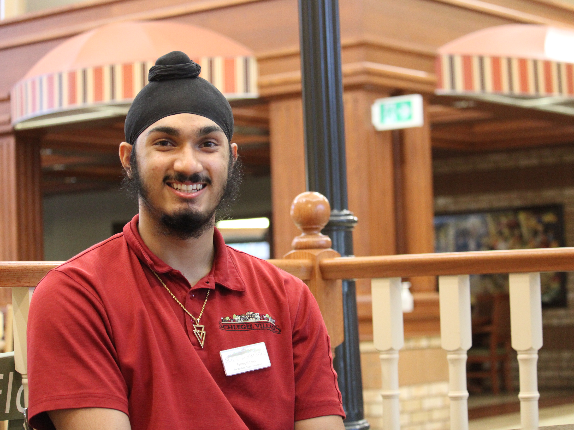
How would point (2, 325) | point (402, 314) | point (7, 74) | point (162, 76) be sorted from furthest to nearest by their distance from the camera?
point (7, 74)
point (2, 325)
point (402, 314)
point (162, 76)

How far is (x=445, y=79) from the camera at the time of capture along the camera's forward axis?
19.0 feet

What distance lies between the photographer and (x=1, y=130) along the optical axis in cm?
668

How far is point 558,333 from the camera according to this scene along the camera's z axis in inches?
334

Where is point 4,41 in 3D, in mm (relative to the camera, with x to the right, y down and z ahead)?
(-2503, -1536, 6693)

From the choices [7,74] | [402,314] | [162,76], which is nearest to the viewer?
[162,76]

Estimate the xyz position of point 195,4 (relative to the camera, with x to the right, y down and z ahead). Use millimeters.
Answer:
(-715, -1650, 5946)

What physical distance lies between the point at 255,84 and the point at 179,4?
3.31 feet

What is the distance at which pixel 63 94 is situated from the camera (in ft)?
19.2

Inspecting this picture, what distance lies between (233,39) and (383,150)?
143 cm

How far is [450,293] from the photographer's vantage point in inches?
78.5

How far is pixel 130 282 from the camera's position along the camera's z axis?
140 cm

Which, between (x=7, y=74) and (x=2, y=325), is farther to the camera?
(x=7, y=74)

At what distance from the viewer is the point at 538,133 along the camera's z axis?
833 centimetres

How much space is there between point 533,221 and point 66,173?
5.97m

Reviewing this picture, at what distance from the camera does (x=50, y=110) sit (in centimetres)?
594

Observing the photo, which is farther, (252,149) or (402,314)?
(252,149)

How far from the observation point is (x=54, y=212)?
1210 cm

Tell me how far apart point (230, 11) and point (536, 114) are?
2.91m

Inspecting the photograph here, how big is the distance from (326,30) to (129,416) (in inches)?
62.6

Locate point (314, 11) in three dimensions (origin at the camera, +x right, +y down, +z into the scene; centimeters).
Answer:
(9, -68, 252)

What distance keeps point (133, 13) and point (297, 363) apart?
5236mm

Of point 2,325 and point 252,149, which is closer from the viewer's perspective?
point 2,325
